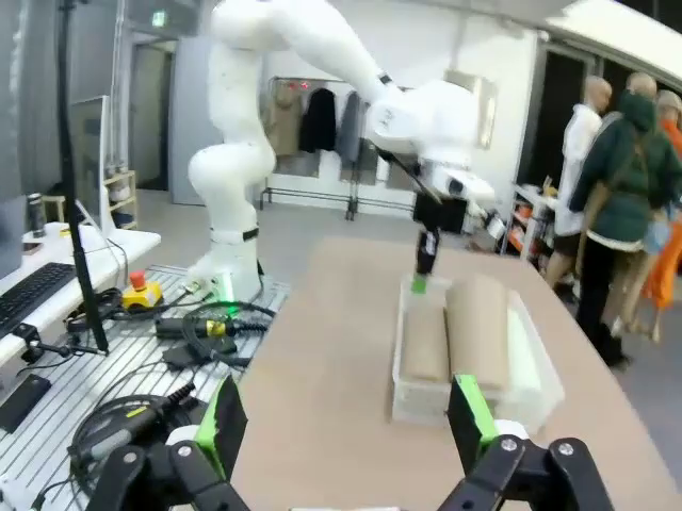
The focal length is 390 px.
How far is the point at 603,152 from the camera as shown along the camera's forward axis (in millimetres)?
1439

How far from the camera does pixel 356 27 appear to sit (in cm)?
329.2

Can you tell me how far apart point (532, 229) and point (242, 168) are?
7.907ft

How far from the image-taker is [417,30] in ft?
10.517

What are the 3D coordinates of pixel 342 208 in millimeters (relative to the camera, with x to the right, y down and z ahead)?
(-8, -644, 4044)

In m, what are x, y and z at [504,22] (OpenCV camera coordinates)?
(1.571, -2.404, 3.004)

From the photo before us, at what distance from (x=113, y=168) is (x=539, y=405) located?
3.250 metres

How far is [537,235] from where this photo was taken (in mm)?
2587

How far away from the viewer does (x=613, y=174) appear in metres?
1.443

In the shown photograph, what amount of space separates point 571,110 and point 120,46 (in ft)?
13.997

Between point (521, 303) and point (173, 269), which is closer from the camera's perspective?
point (521, 303)

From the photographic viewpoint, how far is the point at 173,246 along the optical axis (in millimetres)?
2945

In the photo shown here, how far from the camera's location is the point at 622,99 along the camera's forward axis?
51.64 inches

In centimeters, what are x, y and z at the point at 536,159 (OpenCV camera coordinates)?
(192.2, -109.8, 342.3)

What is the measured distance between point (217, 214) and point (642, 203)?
180.8 cm

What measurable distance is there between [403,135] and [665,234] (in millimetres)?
1931

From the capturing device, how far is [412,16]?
3.158m

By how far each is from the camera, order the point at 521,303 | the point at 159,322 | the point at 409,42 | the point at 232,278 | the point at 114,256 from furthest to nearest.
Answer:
the point at 409,42, the point at 114,256, the point at 232,278, the point at 159,322, the point at 521,303

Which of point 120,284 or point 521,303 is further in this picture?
point 120,284

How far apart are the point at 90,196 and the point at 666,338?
3.455 meters

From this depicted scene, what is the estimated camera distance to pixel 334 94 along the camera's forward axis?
11.394ft

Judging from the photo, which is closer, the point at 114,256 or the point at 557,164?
the point at 114,256

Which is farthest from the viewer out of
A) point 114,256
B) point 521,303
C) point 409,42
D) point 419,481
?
point 409,42
